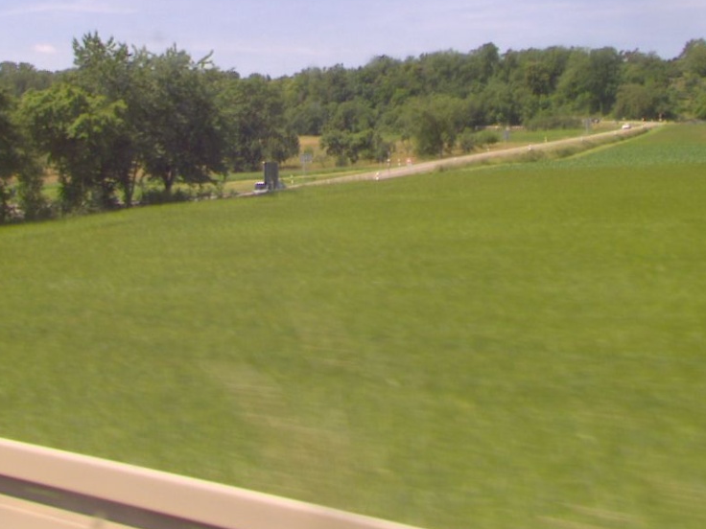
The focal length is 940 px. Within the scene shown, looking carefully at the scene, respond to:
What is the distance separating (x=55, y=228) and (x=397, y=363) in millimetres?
31004

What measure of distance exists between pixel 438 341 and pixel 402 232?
19.2 metres

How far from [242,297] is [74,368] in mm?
6839

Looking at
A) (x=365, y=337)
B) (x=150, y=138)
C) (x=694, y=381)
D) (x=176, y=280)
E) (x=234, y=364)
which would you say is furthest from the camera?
(x=150, y=138)

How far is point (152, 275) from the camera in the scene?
23.8m

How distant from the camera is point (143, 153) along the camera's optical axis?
2280 inches

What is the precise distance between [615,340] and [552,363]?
6.00 feet

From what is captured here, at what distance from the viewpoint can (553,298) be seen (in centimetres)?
1849

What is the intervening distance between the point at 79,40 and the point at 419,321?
4486cm

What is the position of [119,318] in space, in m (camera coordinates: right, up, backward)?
(-4.33, -0.97, -17.16)

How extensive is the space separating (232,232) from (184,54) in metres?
23.0

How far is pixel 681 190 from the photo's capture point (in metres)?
54.8

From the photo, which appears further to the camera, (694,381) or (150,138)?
(150,138)

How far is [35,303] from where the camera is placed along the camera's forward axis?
19082 millimetres

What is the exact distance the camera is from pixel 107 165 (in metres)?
54.4

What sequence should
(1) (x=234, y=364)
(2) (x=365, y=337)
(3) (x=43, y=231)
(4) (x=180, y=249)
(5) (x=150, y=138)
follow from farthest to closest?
(5) (x=150, y=138)
(3) (x=43, y=231)
(4) (x=180, y=249)
(2) (x=365, y=337)
(1) (x=234, y=364)

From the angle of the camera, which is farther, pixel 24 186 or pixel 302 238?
pixel 24 186

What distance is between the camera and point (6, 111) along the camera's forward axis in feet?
145

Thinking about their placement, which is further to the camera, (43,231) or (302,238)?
(43,231)

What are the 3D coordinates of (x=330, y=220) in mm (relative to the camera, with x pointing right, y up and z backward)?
(-1012, 1771, -39936)

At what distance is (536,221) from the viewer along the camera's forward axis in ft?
118

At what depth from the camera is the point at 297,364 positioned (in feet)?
43.2

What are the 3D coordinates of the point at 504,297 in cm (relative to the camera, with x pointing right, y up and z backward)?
(280, -57, -1849)
